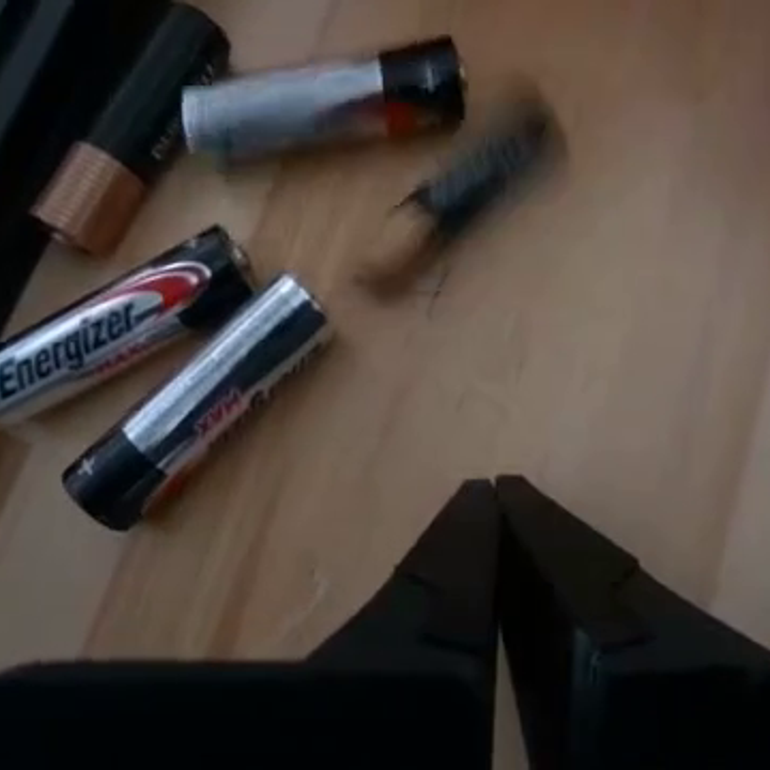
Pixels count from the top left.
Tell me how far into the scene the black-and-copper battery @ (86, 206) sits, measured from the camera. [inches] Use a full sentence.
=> The black-and-copper battery @ (86, 206) is at a depth of 4.7 inches.
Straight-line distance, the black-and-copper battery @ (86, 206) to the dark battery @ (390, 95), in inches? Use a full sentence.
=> The actual distance between the black-and-copper battery @ (86, 206) and the dark battery @ (390, 95) is close to 2.2 inches.
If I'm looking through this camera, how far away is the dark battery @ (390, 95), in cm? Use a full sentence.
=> Relative to the camera, the dark battery @ (390, 95) sits at a depth of 11.4 centimetres.
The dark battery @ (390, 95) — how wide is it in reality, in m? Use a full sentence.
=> Measured across, the dark battery @ (390, 95) comes to 0.012 metres.
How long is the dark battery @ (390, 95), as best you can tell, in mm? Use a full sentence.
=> In real life, the dark battery @ (390, 95) is about 49 millimetres long.
